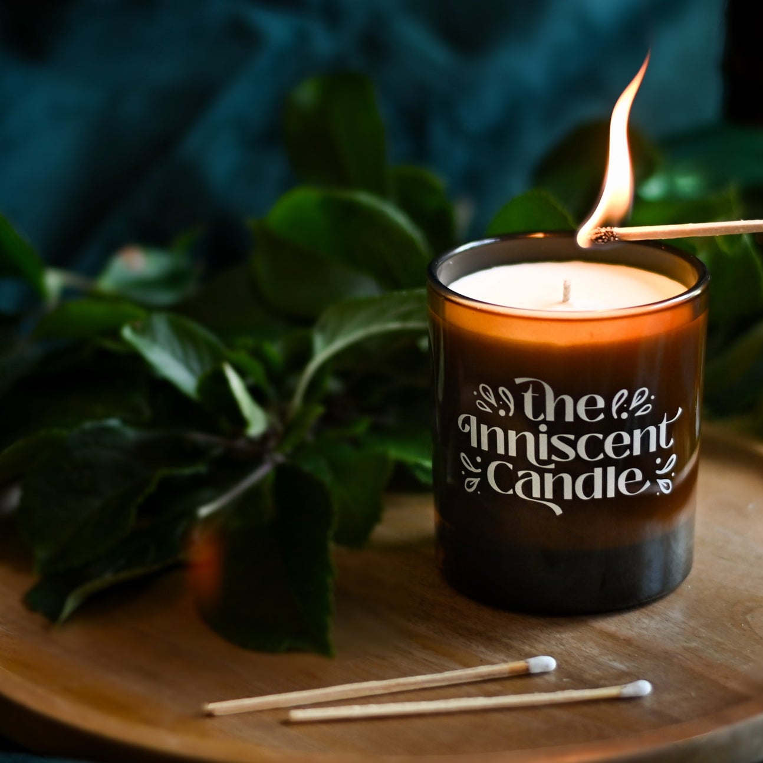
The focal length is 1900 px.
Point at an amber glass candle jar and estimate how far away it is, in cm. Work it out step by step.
Location: (566, 434)
Edge pixels: (562, 613), (566, 234)
Size in pixels = sqrt((566 - 562)^2 + (613 - 234)^2) = 379 px
Real size ≈ 10.4 cm
Depth = focal length * real size / size in pixels = 1900 * 10.4 / 379 = 52.1 cm
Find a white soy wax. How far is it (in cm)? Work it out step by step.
Location: (567, 286)
Edge pixels: (450, 286), (684, 288)
Size in pixels = sqrt((684 - 450)^2 + (288 - 286)^2) = 234 px
Real size ≈ 6.7 cm
Depth = focal length * real size / size in pixels = 1900 * 6.7 / 234 = 54.4 cm
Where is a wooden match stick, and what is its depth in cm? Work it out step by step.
Location: (469, 704)
Edge pixels: (287, 719), (652, 687)
Size in pixels = sqrt((652 - 287)^2 + (719 - 687)^2) = 366 px
Real size ≈ 9.6 cm
Depth = focal length * real size / size in pixels = 1900 * 9.6 / 366 = 49.8 cm
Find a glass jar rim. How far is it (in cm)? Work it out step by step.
Location: (576, 254)
Edge pixels: (427, 272), (707, 276)
Size in pixels = sqrt((707 - 427)^2 + (276 - 272)^2) = 280 px
Real size ≈ 7.8 cm
Depth = focal length * real size / size in pixels = 1900 * 7.8 / 280 = 52.9 cm
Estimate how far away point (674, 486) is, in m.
0.53
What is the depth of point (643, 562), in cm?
53.5
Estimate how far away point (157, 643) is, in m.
0.53
